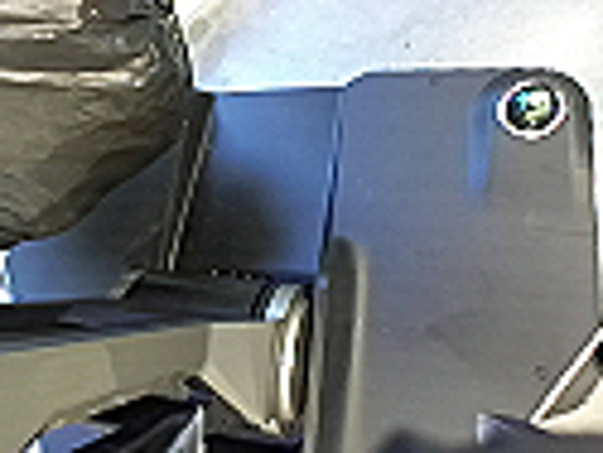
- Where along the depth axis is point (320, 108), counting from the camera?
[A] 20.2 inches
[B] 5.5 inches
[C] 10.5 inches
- [A] 20.2 inches
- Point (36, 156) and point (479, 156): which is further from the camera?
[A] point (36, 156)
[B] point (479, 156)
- [B] point (479, 156)
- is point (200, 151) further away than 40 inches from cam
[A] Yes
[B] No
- [B] No
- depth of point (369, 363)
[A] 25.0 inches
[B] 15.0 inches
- [B] 15.0 inches
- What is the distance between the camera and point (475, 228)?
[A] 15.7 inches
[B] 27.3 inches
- [A] 15.7 inches
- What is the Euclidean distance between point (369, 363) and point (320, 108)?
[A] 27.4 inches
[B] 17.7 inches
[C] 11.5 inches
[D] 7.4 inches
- [C] 11.5 inches
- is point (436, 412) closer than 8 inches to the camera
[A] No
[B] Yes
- [A] No
